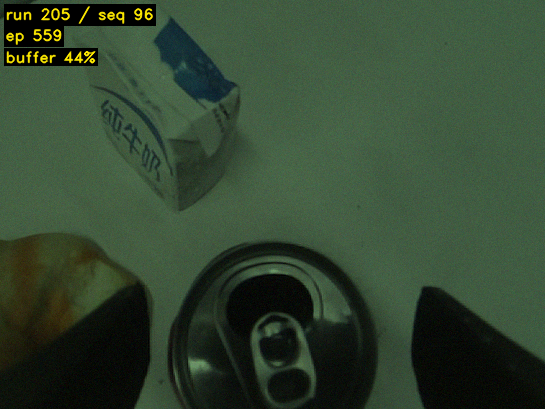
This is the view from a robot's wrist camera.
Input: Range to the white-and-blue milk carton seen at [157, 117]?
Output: 186 mm
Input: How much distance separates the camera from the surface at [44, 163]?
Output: 268 mm
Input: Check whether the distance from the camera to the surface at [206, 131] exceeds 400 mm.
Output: no
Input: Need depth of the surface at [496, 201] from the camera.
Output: 316 mm
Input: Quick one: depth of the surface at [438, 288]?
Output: 289 mm
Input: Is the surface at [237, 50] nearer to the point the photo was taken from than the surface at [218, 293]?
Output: no
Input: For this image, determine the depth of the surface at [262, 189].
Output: 288 mm
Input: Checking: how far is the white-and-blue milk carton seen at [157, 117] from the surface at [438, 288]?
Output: 201 mm
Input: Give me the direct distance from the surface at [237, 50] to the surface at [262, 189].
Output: 101 mm
